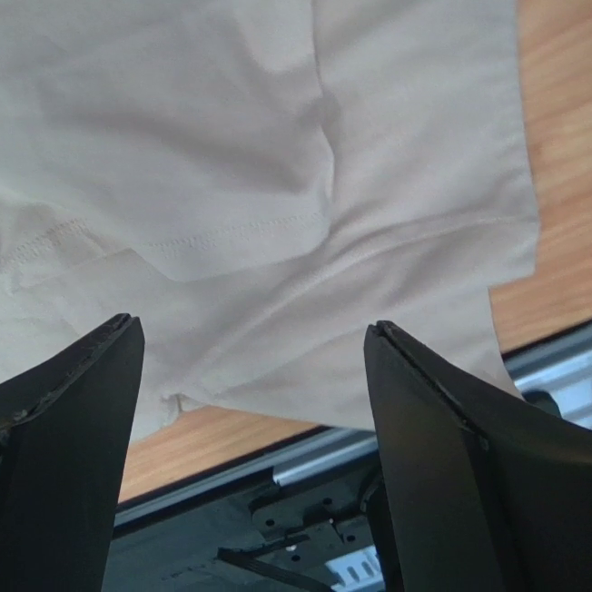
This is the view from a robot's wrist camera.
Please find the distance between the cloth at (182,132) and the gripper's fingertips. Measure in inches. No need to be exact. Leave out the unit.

6

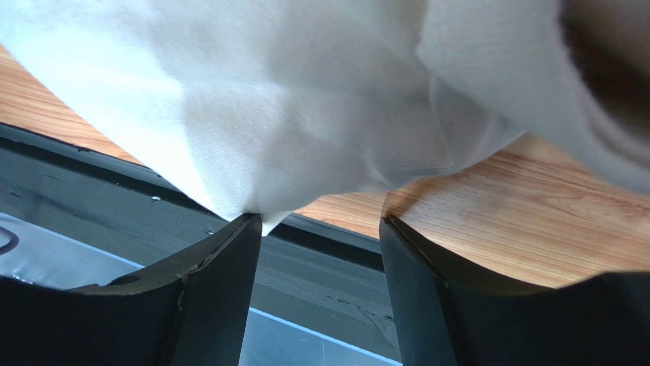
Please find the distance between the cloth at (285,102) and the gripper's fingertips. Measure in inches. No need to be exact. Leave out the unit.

2

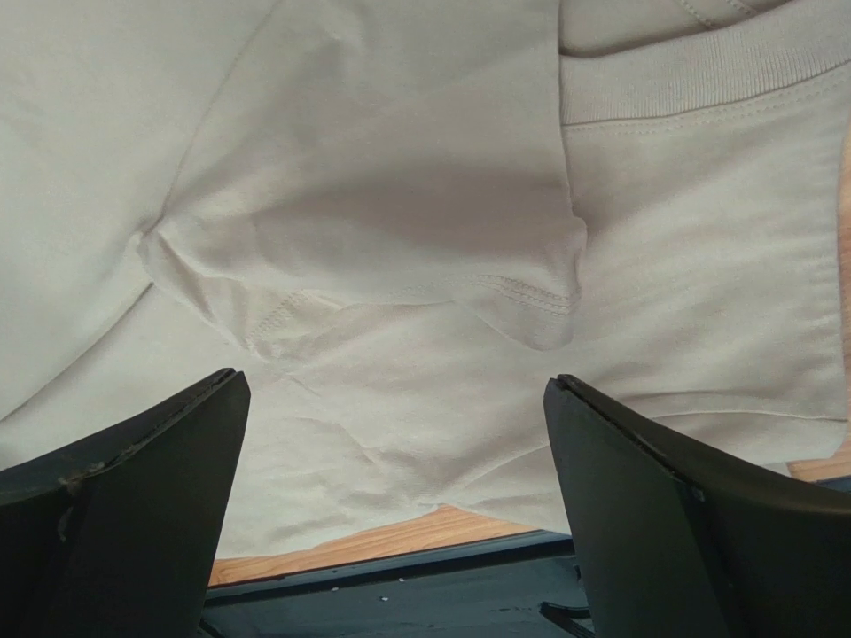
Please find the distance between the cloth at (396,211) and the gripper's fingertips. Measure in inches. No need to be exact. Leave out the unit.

4

